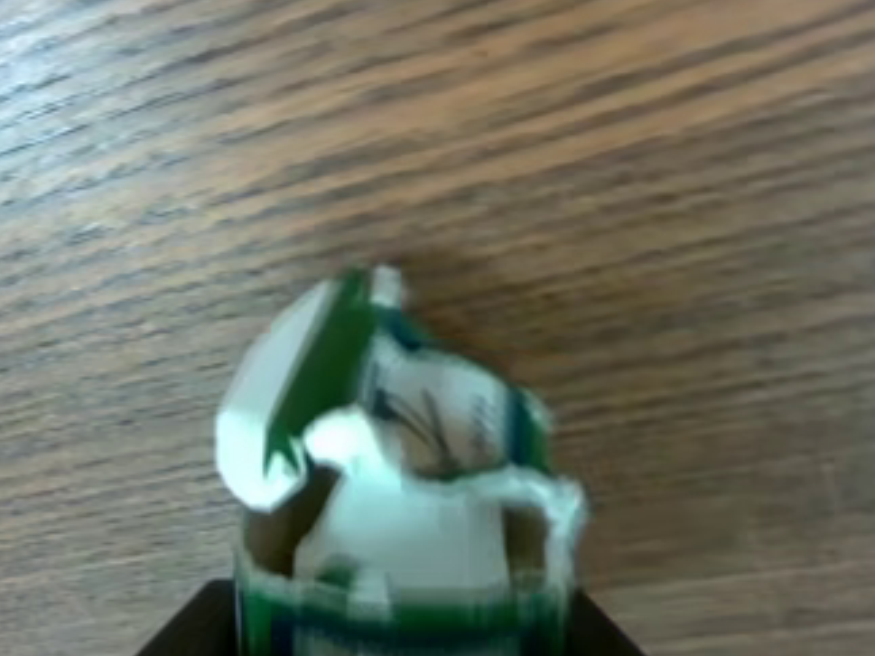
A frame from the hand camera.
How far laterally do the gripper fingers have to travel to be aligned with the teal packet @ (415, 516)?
Right 0.2 cm.

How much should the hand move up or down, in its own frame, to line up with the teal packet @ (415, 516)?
Up 2.5 cm.

